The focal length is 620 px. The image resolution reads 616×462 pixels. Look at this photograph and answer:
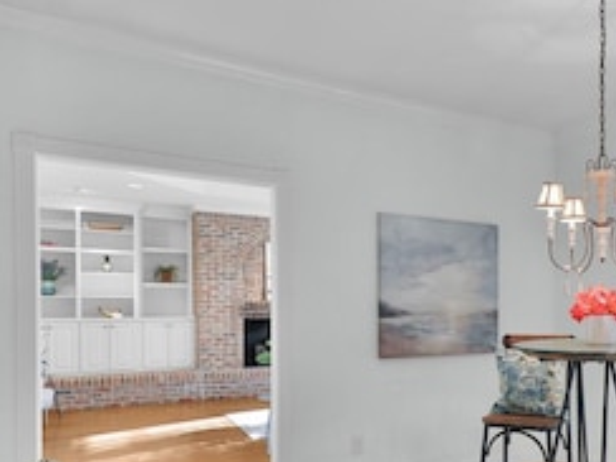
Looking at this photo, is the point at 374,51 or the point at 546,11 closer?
the point at 546,11

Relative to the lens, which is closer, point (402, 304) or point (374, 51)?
point (374, 51)

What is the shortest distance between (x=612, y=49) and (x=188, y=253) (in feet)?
22.2

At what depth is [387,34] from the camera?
324cm

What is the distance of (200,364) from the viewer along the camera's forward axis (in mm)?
8566

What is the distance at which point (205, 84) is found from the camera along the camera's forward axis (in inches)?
151

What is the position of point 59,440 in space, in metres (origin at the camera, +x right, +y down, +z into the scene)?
(-2.11, 1.94, 6.31)

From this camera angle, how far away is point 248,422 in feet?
21.4

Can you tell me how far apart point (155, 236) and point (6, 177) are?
221 inches

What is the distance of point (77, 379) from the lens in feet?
26.7

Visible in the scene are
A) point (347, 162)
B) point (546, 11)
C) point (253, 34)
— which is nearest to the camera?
point (546, 11)

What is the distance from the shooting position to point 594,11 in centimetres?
274

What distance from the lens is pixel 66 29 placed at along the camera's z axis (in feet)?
11.7

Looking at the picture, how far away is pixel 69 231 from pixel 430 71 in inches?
248

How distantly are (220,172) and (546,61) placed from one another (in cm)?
195

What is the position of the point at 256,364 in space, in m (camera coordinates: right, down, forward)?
(-0.57, 1.82, 8.67)

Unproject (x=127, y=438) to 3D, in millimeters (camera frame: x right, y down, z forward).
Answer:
(-1538, 1935, 6216)

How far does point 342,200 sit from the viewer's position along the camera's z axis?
406cm

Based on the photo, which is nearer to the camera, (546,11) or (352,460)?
(546,11)

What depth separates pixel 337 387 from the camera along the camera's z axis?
393 centimetres

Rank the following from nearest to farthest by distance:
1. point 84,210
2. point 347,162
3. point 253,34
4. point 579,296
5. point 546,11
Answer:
point 579,296 → point 546,11 → point 253,34 → point 347,162 → point 84,210

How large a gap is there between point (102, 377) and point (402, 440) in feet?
16.6

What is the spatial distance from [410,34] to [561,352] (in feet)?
6.09
